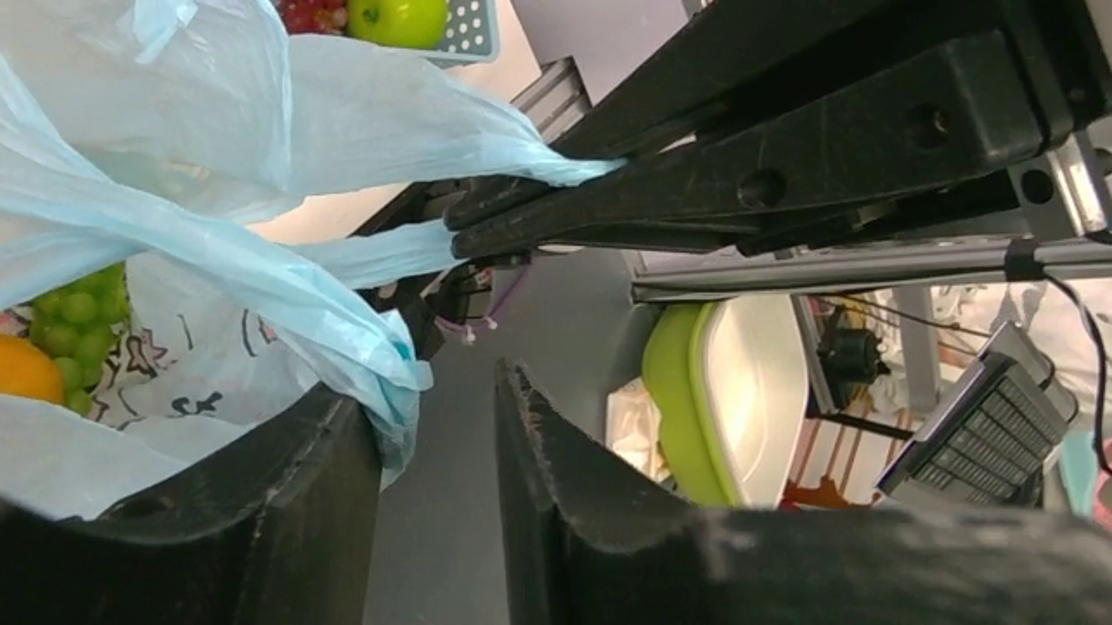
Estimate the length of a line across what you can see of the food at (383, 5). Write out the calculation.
Real size ≈ 7.9 cm
Opposite edges: (349, 5), (446, 5)
Size in pixels = 446 - 349 = 97 px
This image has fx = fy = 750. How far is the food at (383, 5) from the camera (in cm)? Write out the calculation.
Distance from the camera = focal length * real size / size in pixels = 750 * 7.9 / 97 = 61.1 cm
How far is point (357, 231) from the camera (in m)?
0.618
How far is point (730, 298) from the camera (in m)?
0.874
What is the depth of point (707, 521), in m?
0.033
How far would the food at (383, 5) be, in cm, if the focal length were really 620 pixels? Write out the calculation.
Distance from the camera = focal length * real size / size in pixels = 620 * 7.9 / 97 = 50.5 cm
